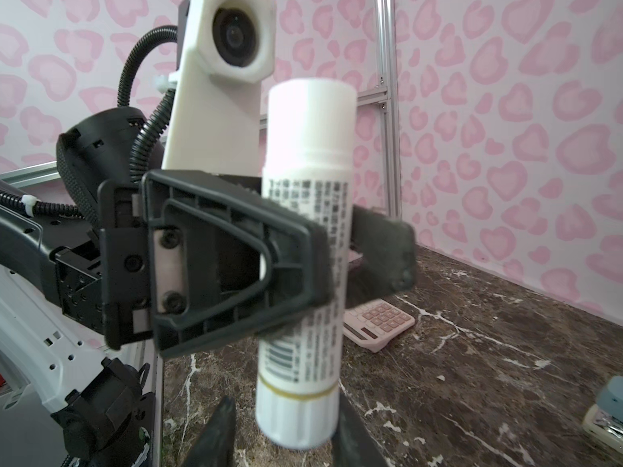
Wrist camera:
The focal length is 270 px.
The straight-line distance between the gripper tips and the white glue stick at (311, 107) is 85 mm.
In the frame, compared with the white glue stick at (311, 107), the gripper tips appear lower.
